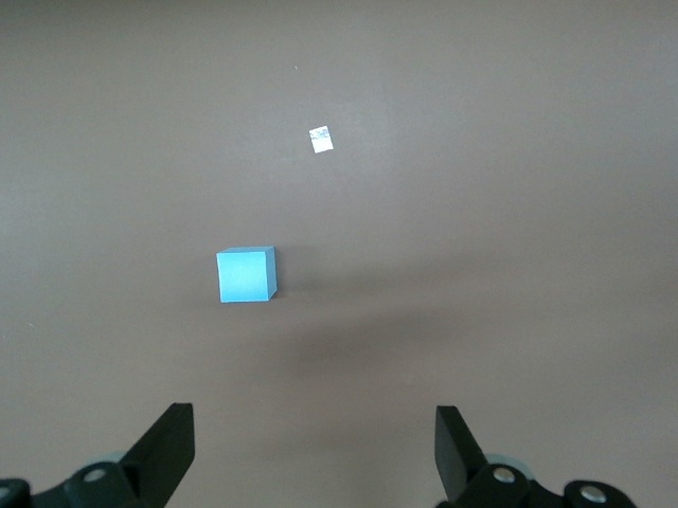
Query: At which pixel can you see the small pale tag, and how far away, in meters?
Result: <320, 139>, 0.524 m
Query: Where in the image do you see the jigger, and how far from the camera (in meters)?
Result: I can't tell, because I don't see any jigger.
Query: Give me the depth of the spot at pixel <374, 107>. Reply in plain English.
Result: It's roughly 0.516 m from the lens.
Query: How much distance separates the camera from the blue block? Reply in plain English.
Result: The depth is 0.493 m.
